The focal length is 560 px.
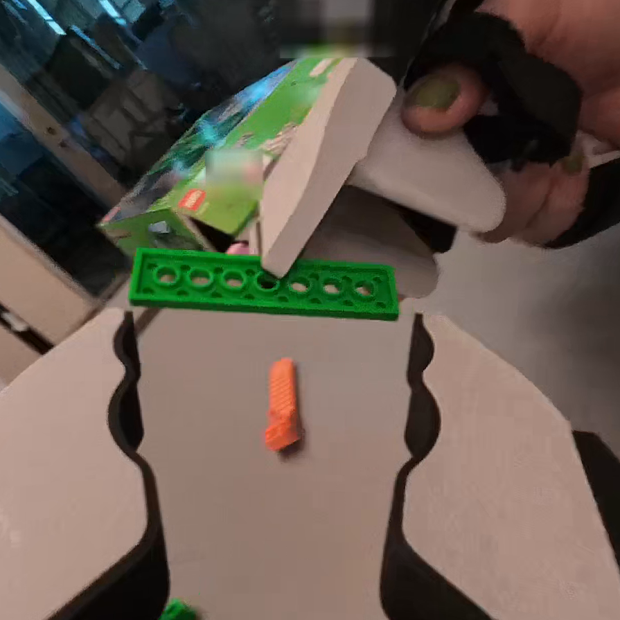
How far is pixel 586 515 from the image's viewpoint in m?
0.077

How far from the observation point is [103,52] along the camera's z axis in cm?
465.3

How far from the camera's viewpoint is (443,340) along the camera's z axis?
0.115 meters

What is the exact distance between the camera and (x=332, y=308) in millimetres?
132

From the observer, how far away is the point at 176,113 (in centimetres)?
382.3
